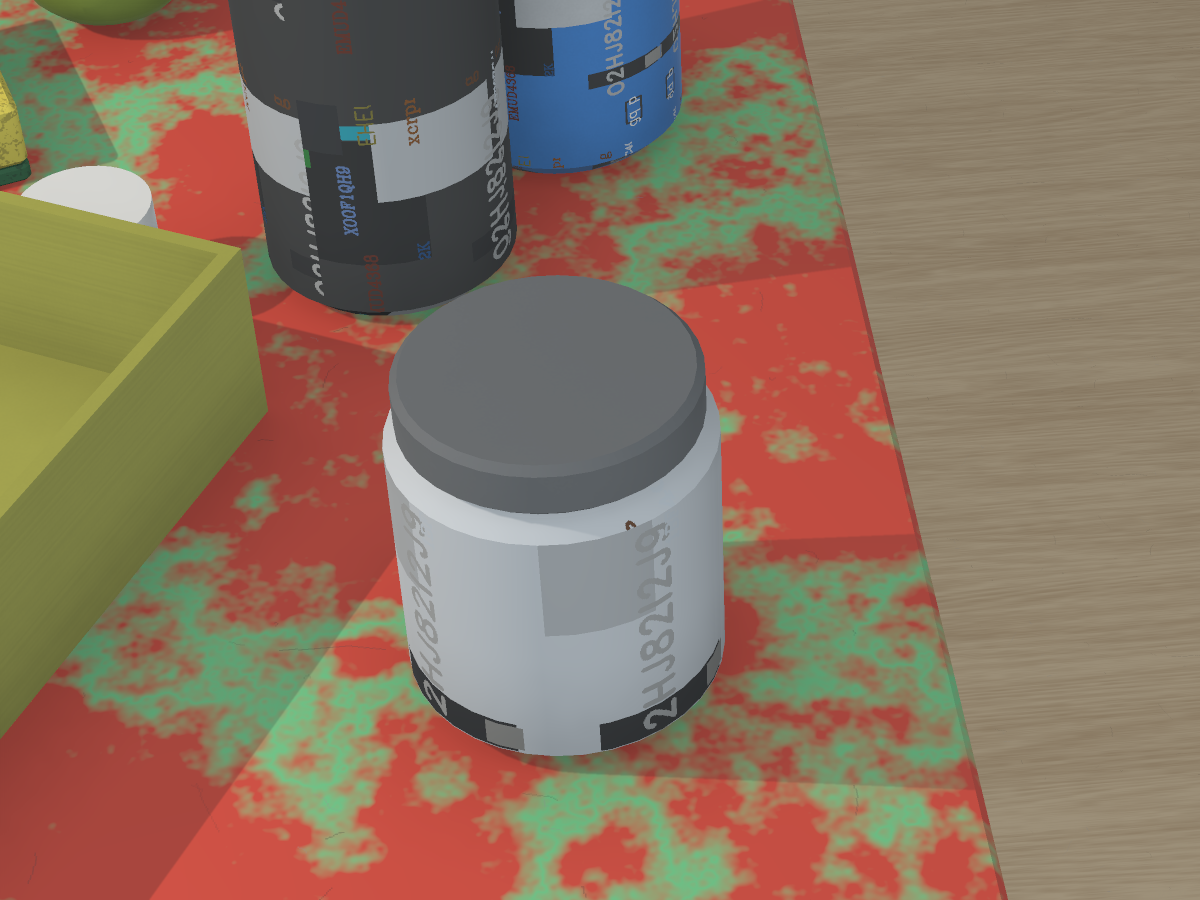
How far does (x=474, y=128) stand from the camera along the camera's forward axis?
762 mm

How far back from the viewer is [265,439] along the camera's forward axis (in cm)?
75.5

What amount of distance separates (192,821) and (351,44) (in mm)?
223

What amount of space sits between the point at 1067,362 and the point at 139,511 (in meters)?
1.244

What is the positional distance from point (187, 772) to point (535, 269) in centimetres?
22.3

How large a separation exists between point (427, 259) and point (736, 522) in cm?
13.2

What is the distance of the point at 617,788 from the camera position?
2.122 ft

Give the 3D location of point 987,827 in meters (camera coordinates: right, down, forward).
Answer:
(0.094, 0.092, 0.633)

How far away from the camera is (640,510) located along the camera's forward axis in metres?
0.606

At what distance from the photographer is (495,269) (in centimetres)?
80.0

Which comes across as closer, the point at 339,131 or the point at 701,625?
the point at 701,625

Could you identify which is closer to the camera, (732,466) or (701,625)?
(701,625)

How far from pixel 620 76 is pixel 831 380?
0.131m

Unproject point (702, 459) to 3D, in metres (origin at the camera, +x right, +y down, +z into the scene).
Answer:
(0.024, 0.002, 0.619)

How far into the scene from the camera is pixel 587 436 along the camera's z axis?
0.599 m

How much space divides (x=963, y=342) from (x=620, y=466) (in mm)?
1317

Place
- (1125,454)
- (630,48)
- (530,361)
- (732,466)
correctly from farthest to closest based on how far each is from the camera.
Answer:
(1125,454)
(630,48)
(732,466)
(530,361)

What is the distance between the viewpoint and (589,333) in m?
0.628

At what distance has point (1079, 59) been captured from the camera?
7.087 ft

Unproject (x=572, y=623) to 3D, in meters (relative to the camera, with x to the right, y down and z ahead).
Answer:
(-0.007, 0.041, 0.618)

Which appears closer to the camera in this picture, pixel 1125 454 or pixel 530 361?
pixel 530 361

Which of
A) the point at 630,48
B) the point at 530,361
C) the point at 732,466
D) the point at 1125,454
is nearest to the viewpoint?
the point at 530,361

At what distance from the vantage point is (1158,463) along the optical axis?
1776mm
